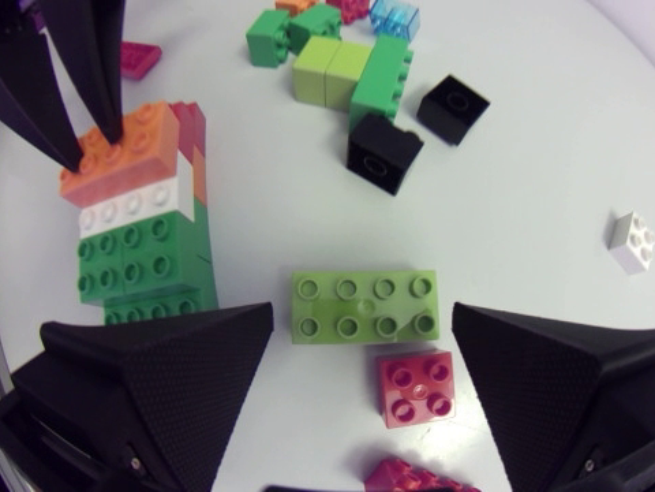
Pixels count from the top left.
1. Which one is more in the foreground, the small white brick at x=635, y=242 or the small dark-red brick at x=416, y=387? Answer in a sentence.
The small dark-red brick is closest.
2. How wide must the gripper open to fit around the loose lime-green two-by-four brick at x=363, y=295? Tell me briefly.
3.0 centimetres, roughly.
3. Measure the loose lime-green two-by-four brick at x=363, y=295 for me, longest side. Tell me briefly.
Looks like 6.2 centimetres.
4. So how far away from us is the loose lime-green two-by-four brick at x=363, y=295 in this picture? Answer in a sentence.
The camera is 12.8 centimetres from the loose lime-green two-by-four brick at x=363, y=295.
